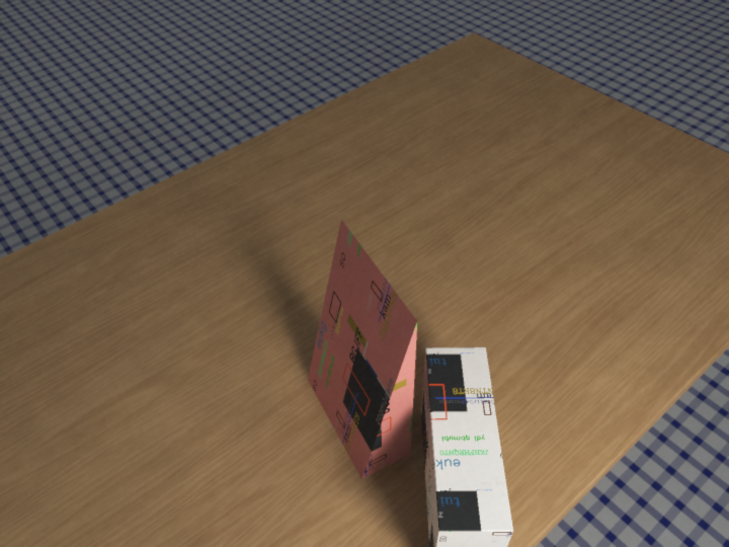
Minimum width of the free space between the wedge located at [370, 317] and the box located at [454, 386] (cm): 1.3
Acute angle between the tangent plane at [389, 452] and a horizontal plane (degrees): 90
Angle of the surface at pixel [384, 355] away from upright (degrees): 14
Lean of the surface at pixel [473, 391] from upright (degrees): 90
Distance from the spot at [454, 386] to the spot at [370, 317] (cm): 9.4
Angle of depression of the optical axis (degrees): 48
